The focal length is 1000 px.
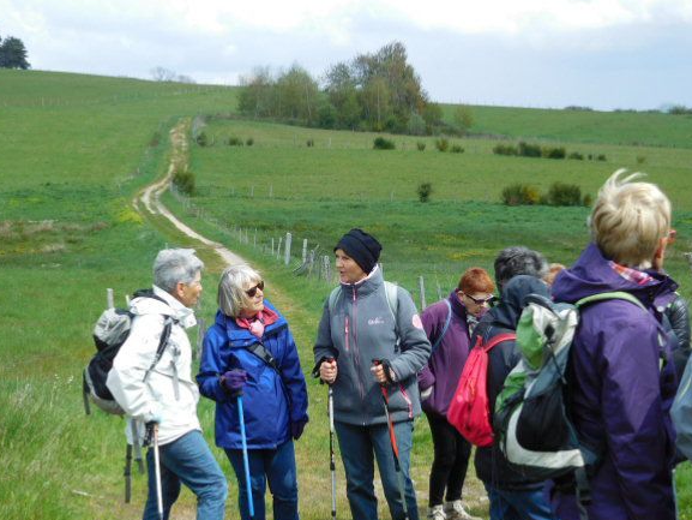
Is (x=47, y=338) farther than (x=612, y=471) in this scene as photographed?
Yes

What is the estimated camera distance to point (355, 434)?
20.2 ft

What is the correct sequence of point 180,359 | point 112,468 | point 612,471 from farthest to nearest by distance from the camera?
1. point 112,468
2. point 180,359
3. point 612,471

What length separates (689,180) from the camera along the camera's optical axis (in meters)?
76.0

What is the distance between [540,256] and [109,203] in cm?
4801

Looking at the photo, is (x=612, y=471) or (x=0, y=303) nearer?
(x=612, y=471)

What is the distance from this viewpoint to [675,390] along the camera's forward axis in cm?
371

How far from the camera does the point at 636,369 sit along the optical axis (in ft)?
11.7

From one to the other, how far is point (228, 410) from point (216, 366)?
0.29m

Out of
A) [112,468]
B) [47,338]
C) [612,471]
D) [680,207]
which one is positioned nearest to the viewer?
[612,471]

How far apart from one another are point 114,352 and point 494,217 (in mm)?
51399

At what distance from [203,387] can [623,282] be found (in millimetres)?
3191

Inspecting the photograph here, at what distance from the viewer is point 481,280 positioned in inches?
261

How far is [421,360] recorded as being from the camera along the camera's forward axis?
6091 millimetres

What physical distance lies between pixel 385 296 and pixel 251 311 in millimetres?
835

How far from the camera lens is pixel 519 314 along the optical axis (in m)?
5.29

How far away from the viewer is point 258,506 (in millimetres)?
6360

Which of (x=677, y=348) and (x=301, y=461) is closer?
(x=677, y=348)

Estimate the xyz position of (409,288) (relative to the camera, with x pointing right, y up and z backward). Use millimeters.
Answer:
(1588, -719, -25066)

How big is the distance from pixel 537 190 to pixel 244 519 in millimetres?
63673

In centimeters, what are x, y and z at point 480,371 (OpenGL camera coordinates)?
(70, -58, -519)

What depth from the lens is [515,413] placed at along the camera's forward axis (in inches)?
151

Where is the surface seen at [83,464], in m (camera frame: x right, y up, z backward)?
(-2.01, -1.56, -7.67)
